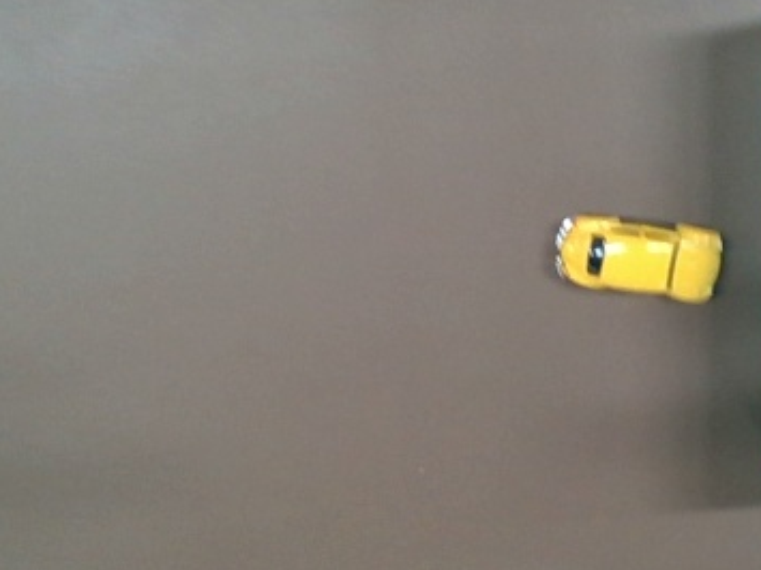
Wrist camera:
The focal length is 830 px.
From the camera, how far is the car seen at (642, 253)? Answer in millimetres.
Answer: About 530 mm.
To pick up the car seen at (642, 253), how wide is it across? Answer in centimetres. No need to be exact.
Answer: About 5 cm across.
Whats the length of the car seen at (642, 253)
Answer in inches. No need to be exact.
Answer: Roughly 4 in at its longest.
